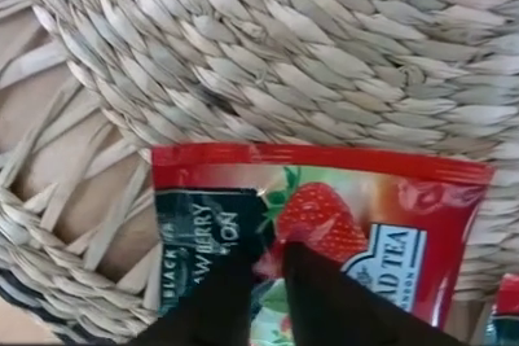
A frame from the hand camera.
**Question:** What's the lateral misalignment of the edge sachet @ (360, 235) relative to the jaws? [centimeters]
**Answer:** From here, 1.9 cm right.

